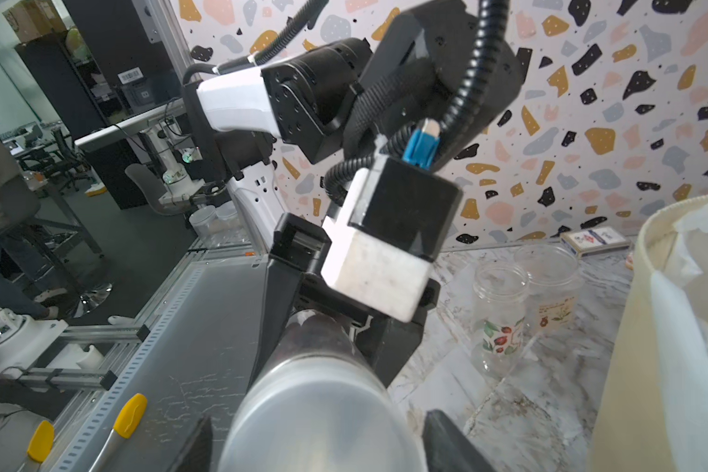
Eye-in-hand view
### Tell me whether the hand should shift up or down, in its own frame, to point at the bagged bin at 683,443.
down

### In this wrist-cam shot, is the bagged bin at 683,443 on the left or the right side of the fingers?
right

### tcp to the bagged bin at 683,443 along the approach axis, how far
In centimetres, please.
3.8 centimetres

